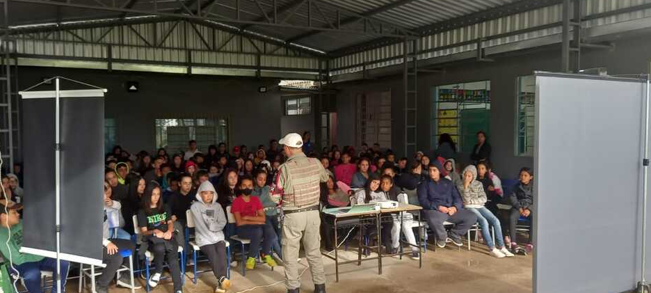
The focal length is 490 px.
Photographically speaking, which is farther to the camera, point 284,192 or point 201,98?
point 201,98

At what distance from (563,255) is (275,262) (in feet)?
11.2

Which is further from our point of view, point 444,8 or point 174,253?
point 444,8

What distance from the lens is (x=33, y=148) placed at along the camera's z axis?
3587mm

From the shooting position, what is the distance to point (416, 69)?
11367 millimetres

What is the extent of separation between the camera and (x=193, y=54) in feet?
44.1

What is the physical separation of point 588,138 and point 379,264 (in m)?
2.77

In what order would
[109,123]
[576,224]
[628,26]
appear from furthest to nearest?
[109,123]
[628,26]
[576,224]

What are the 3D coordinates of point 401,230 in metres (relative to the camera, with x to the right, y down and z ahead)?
(1.02, 1.12, 6.57)

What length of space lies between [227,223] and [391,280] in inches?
79.4

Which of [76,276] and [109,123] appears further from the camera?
[109,123]

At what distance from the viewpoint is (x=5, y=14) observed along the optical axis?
7759mm

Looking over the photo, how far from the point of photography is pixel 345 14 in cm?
1103

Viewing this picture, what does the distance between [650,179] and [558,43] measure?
455cm

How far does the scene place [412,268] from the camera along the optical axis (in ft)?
19.2

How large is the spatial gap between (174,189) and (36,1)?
364 centimetres

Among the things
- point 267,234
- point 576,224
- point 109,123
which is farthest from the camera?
point 109,123

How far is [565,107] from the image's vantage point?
3.42 metres

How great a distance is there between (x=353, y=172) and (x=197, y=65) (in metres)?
6.88

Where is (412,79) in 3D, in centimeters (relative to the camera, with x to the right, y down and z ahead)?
(218, -167, 1234)

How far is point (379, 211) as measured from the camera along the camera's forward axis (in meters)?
5.59

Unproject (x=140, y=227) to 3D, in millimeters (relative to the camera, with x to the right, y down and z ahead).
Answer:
(-1895, 825, 4986)

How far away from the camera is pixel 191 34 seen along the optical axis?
44.1 ft
